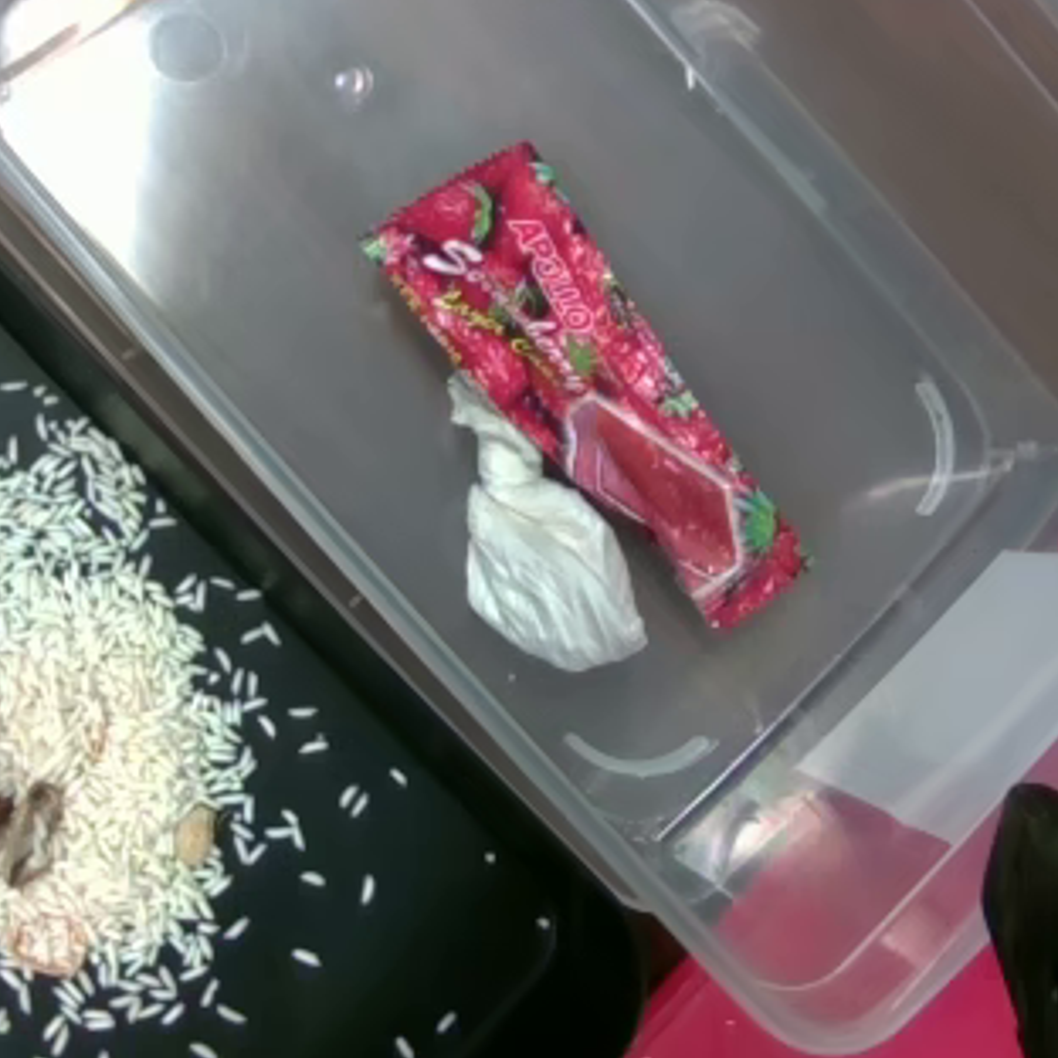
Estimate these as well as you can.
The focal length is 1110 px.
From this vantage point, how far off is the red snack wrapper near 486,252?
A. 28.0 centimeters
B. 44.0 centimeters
A

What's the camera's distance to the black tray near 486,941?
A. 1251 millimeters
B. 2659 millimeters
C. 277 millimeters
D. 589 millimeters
C

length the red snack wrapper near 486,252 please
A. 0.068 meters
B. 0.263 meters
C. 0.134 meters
C

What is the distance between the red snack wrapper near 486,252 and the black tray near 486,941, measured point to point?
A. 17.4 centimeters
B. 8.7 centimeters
A

